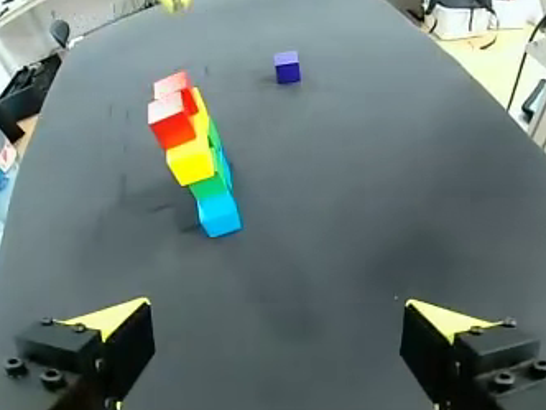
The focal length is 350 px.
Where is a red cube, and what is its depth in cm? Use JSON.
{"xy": [166, 114], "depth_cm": 25.5}
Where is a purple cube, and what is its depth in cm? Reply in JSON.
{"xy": [286, 63], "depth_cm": 42.3}
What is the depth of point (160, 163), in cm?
39.5
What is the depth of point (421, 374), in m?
0.09
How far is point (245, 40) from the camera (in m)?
0.54
